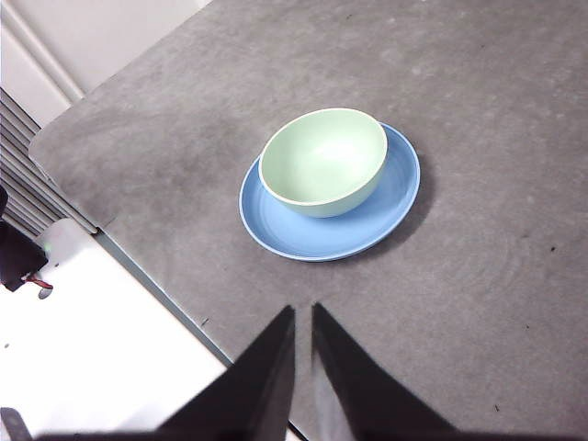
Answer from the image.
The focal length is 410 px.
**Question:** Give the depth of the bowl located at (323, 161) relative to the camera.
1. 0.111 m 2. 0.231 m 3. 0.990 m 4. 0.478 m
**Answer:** 4. 0.478 m

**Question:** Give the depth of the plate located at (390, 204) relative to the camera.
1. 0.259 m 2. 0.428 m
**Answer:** 2. 0.428 m

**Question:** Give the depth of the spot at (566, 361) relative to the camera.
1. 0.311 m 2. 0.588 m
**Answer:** 1. 0.311 m

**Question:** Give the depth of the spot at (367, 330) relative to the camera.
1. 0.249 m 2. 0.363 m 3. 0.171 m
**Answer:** 2. 0.363 m

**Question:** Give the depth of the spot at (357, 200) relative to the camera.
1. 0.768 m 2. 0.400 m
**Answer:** 2. 0.400 m

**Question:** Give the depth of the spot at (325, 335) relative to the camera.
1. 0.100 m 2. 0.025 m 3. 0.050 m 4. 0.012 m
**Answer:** 1. 0.100 m

